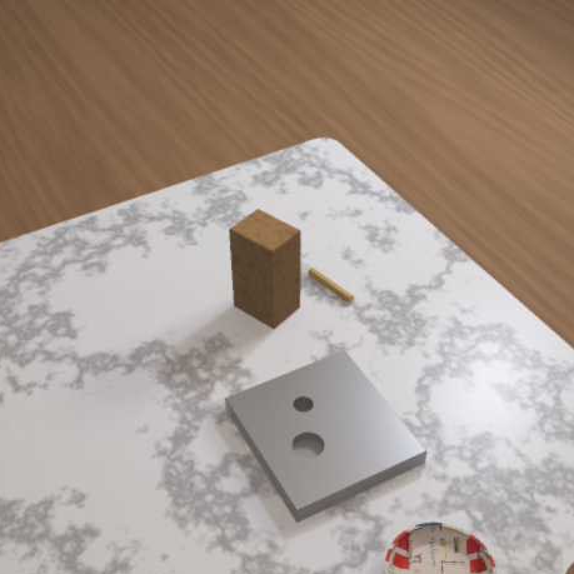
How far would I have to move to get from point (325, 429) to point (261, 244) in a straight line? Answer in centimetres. 12cm
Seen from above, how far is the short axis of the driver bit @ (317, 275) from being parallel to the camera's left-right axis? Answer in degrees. 42 degrees
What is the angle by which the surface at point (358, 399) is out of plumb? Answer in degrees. 90 degrees
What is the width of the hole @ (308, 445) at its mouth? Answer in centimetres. 2cm
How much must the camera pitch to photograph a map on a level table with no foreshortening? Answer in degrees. 48 degrees
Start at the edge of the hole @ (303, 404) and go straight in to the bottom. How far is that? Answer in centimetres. 1cm
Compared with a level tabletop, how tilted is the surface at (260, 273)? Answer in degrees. 90 degrees
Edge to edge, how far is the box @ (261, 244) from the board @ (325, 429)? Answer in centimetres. 5cm
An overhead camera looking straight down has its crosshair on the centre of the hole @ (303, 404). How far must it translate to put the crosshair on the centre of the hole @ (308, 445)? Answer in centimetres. 3cm
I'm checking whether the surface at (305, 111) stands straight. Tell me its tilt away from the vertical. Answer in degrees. 90 degrees
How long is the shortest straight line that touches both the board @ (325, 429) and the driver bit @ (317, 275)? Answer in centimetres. 5cm
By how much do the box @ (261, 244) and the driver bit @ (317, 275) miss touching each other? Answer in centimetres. 3cm
